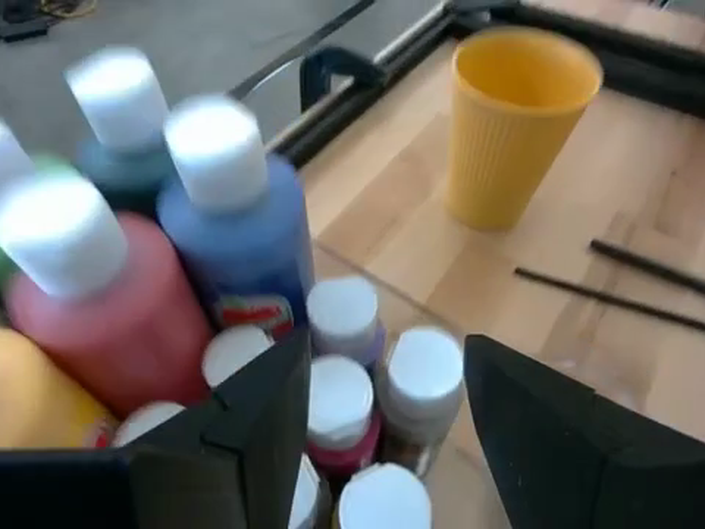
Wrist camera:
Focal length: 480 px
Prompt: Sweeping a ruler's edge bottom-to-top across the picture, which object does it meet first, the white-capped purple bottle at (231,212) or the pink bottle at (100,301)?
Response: The pink bottle.

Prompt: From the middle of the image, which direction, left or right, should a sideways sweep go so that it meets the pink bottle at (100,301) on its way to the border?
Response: Left.

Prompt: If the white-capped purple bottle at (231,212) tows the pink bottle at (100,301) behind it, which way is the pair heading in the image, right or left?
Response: Right.

